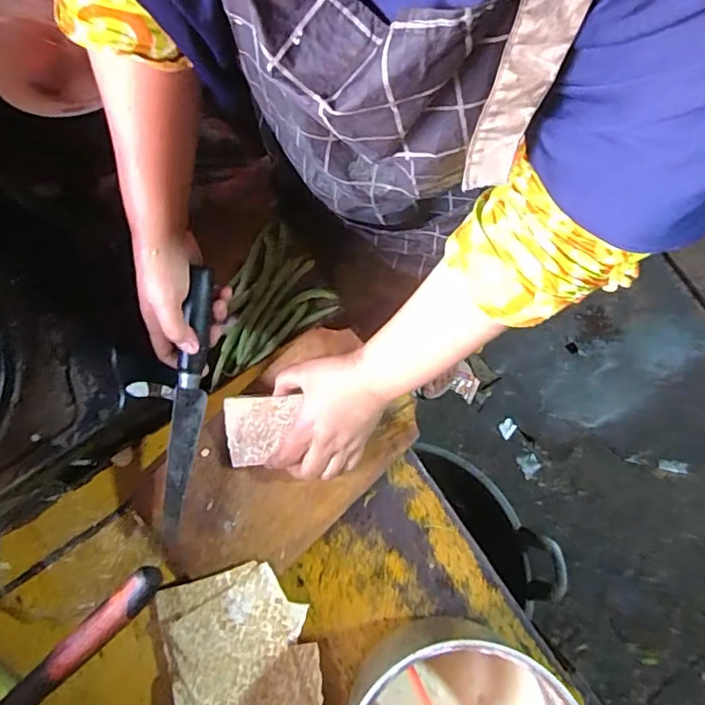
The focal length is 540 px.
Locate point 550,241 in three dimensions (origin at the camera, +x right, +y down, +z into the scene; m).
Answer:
(0.125, -0.071, 0.335)

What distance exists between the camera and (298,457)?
0.484 m

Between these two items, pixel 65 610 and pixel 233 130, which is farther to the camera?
pixel 233 130

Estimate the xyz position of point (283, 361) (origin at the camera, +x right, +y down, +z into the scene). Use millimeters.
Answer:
(-70, 7, 545)

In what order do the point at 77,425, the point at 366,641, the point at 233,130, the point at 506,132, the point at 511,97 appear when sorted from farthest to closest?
the point at 233,130 → the point at 366,641 → the point at 77,425 → the point at 506,132 → the point at 511,97

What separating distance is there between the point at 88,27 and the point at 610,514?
4.083ft

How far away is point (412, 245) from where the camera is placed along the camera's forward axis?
58.7 centimetres

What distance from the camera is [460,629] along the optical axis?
53.4 cm

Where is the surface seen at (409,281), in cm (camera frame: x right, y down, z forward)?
(7.9, -10.0, 73.1)

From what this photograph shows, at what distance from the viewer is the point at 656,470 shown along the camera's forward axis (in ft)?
4.019

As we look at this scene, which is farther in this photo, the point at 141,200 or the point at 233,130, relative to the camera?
the point at 233,130

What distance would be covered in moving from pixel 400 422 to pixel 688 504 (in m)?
0.983

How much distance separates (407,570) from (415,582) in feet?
0.045

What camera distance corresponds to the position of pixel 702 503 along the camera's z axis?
119.7 cm

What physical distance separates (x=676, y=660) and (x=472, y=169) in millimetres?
1218

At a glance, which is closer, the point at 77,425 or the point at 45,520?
the point at 77,425

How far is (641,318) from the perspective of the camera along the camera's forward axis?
1.214m

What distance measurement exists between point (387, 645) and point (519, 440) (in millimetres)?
757

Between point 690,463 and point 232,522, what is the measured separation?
3.631 feet

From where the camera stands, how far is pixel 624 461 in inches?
47.69

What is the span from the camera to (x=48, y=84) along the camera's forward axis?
0.603 meters

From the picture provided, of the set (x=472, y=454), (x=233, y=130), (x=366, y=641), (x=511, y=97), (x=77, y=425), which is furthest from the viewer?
(x=472, y=454)

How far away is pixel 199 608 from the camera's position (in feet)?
1.668
